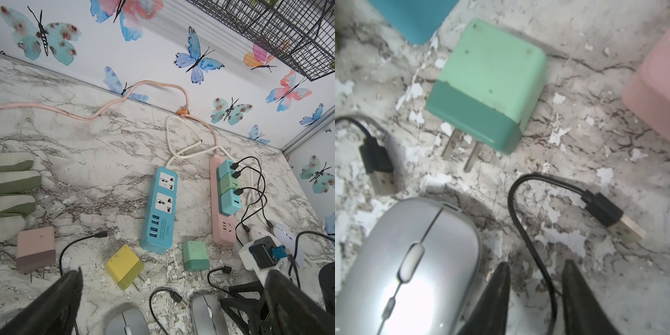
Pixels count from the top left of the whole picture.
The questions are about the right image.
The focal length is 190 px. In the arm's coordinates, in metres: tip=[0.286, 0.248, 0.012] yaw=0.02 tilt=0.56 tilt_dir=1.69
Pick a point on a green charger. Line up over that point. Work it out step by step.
Green charger: at (488, 87)
Going straight down, the gripper lands at: (532, 269)
Gap right in the image ≈ -0.018 m
Gap up in the image ≈ 0.081 m
Image right, in the arm's axes = (cos(yaw), sin(yaw)) = (cos(0.02), sin(0.02)) = (1.000, 0.020)
Image up, in the arm's axes = (-sin(yaw), cos(yaw)) = (-0.020, 1.000)
Move = gap right × image right + gap up × image up = -0.018 × (1.000, 0.020) + 0.081 × (-0.020, 1.000) = (-0.020, 0.081) m
New position = tip + move = (0.286, 0.248) + (-0.020, 0.081) = (0.266, 0.329) m
Length of the move = √((-0.020)² + 0.081²) = 0.083 m
Lined up already (within 0.02 m)? 0.083 ≥ 0.02, so no
